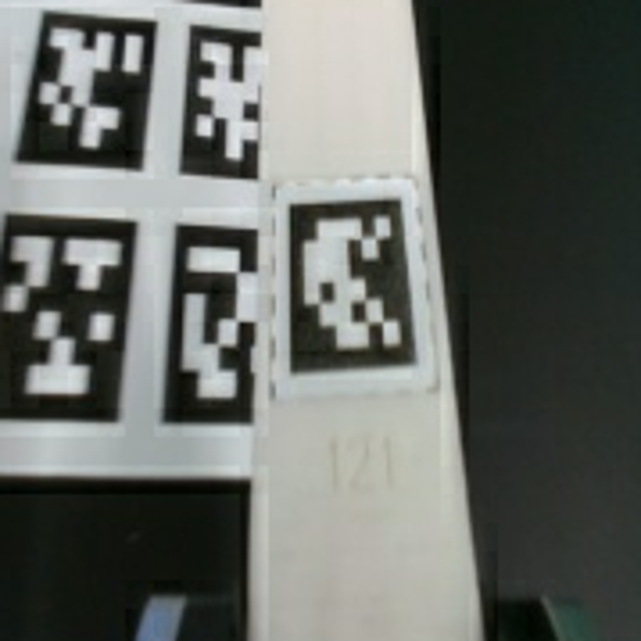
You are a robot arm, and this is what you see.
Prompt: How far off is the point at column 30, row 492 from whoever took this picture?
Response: The distance between the camera and the point at column 30, row 492 comes out to 180mm.

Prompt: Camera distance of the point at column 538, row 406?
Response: Seen from the camera, the point at column 538, row 406 lies at a depth of 204mm.

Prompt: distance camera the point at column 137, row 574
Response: Looking through the camera, the point at column 137, row 574 is about 175mm away.

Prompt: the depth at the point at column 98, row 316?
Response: The point at column 98, row 316 appears at a camera distance of 201mm.

